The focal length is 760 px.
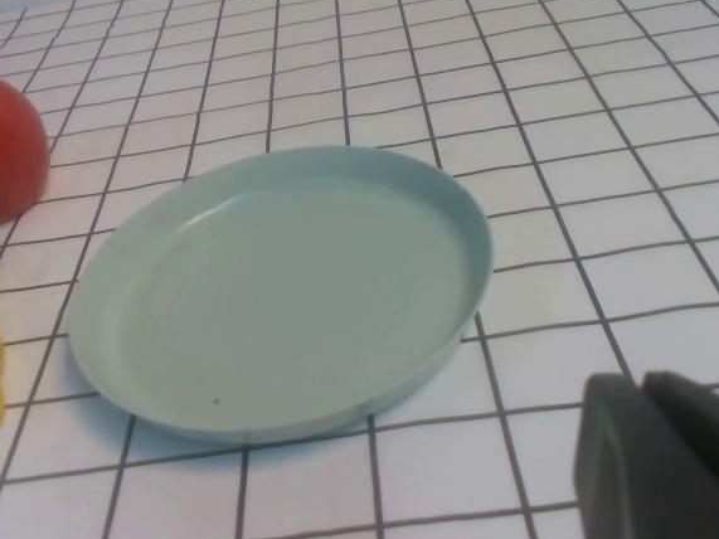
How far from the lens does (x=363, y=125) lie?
1.602 feet

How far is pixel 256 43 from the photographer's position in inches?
24.08

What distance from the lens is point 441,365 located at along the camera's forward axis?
32.0 cm

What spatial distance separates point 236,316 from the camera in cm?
36.2

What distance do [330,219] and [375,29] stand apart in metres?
0.25

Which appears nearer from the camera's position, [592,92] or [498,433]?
[498,433]

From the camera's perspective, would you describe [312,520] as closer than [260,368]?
Yes

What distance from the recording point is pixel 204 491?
296mm

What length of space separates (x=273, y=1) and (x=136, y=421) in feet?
1.50

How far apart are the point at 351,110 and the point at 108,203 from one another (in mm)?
166

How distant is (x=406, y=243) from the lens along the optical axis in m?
0.38

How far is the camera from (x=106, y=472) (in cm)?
31.0

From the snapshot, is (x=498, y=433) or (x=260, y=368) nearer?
(x=498, y=433)

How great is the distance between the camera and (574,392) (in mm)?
303

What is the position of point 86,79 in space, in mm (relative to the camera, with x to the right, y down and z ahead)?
(-216, -149, 609)

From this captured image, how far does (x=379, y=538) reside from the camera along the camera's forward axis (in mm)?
266

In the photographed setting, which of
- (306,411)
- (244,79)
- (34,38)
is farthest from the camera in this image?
(34,38)

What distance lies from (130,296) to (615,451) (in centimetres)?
31.9

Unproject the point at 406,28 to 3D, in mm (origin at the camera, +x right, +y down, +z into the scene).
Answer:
(36, -185, 593)

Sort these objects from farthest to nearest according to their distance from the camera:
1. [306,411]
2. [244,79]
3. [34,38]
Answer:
1. [34,38]
2. [244,79]
3. [306,411]

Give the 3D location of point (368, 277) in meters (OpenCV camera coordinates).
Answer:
(0.004, 0.004, 0.369)

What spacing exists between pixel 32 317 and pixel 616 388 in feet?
1.13

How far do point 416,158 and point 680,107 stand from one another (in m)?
0.16
